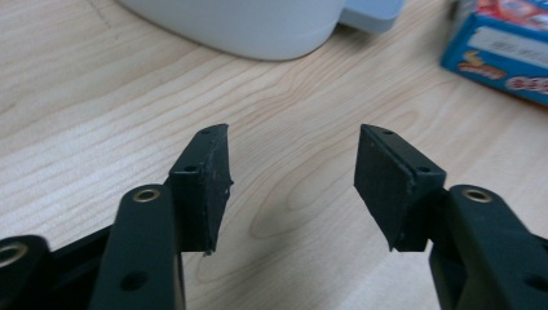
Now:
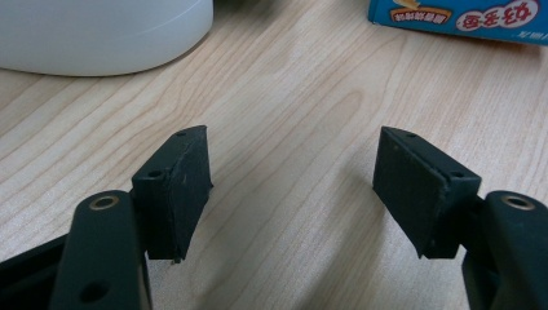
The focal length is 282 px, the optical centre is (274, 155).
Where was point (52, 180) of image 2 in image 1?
[204, 116]
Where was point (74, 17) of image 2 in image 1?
[251, 17]
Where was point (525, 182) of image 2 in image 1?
[519, 204]
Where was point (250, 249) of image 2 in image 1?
[325, 192]
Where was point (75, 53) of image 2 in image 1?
[236, 38]
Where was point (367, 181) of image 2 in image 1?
hidden
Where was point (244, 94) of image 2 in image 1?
[336, 93]
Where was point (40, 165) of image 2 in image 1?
[198, 105]
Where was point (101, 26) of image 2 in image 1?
[263, 26]
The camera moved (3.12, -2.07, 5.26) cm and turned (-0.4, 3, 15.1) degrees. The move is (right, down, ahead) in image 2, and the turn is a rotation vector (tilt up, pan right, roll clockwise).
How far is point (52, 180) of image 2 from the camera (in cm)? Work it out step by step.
Match in image 1: (204, 116)
Lens distortion: small
Corrected for the turn = (204, 116) rotated by (0.4, -3, -15.1) degrees = (180, 135)
Parallax in x = 180 - 52 = 128 px
Pixels from centre = 180 - 274 = -94 px
Depth = (focal length × move right - pixels from centre × move ahead) / parallax = (282 × 3.12 - (-94) × 5.26) / 128 = (879.84 - (-494.44)) / 128 = 1374.28 / 128 = 10.7 cm
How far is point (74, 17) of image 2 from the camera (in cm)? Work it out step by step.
Match in image 1: (251, 17)
Lens distortion: small
Corrected for the turn = (251, 17) rotated by (0.4, -3, -15.1) degrees = (200, 26)
Parallax in x = 200 - 74 = 126 px
Pixels from centre = 200 - 274 = -74 px
Depth = (focal length × move right - pixels from centre × move ahead) / parallax = (282 × 3.12 - (-74) × 5.26) / 126 = (879.84 - (-389.24)) / 126 = 1269.08 / 126 = 10.1 cm
